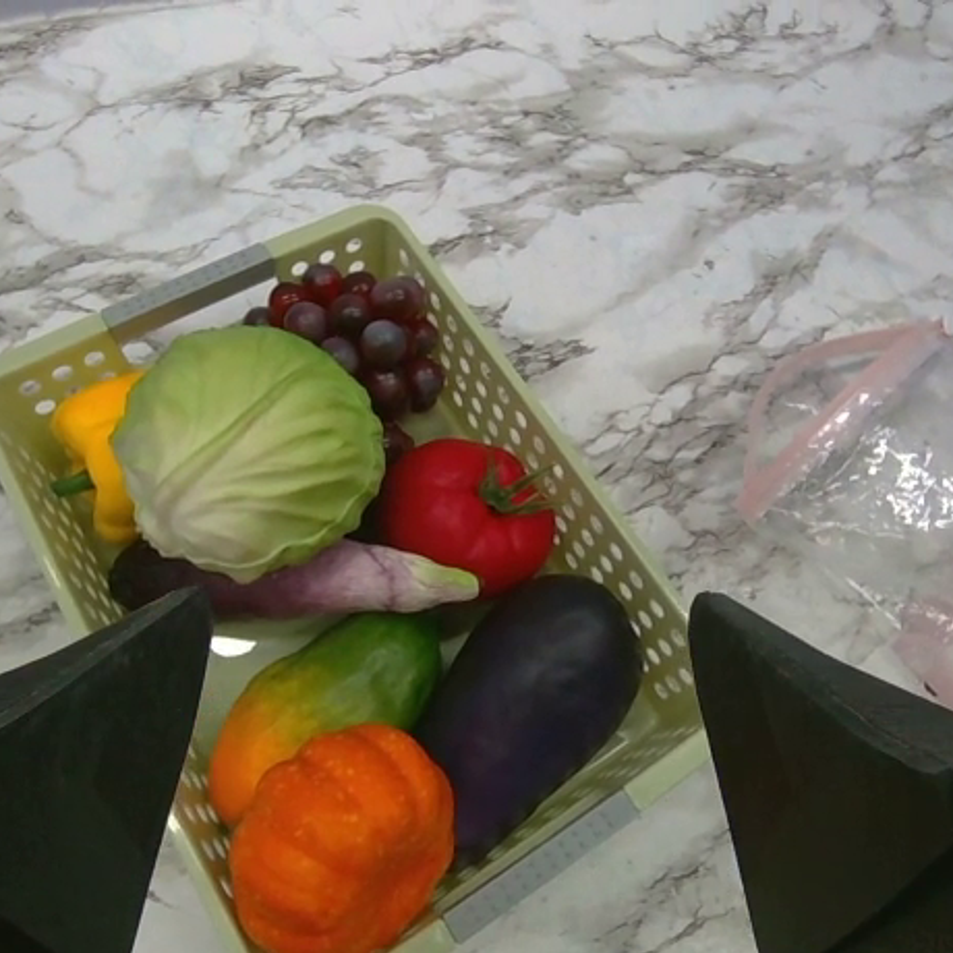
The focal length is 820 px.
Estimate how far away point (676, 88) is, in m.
0.565
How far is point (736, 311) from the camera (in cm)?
49.6
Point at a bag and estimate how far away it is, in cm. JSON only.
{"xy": [908, 467], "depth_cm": 46.6}
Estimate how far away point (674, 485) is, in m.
0.446
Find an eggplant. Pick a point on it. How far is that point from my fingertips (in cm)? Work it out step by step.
Where the fingertips would meet: at (448, 610), depth: about 14.9 cm
Eggplant: at (541, 684), depth: about 32.3 cm
Ahead = object depth - fingertip depth = 32.3 - 14.9 = 17.4 cm
Right of the fingertips: about 2.9 cm
Down from the fingertips: about 5.2 cm
Straight-line distance = sqrt(ahead^2 + right^2 + down^2) = sqrt(17.4^2 + 2.9^2 + 5.2^2) = 18.4 cm
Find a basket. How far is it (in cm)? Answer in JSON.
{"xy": [489, 405], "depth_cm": 39.0}
